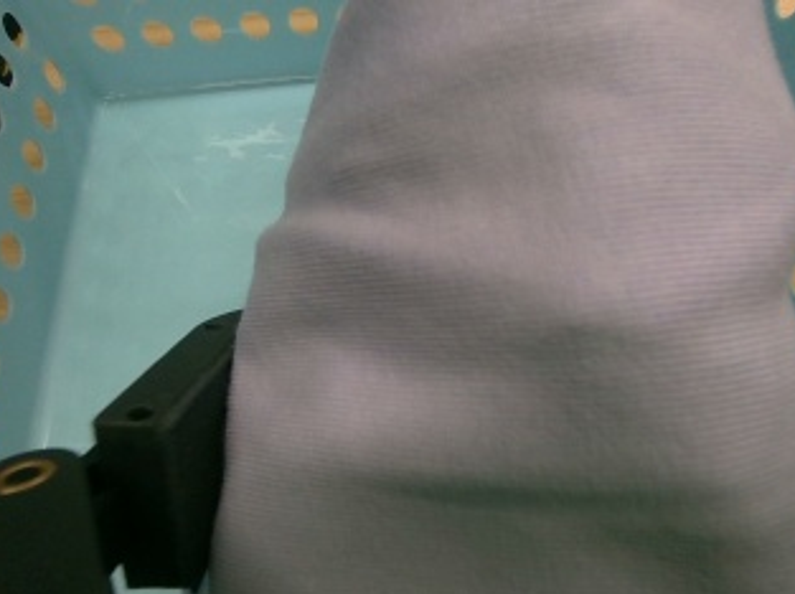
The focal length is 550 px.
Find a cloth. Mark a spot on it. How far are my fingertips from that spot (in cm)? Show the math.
Where the fingertips would meet: pixel (474, 336), depth ≈ 11.2 cm
Cloth: pixel (534, 316), depth ≈ 4.8 cm
Ahead = object depth − fingertip depth = 4.8 − 11.2 = -6.4 cm
Right of the fingertips ≈ -0.1 cm
Down from the fingertips ≈ -0.6 cm
Distance = √(ahead² + right² + down²) = √((-6.4)² + (-0.1)² + (-0.6)²) = 6.4 cm
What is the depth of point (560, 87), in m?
0.051
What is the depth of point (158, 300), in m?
0.154
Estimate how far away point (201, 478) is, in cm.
6.3
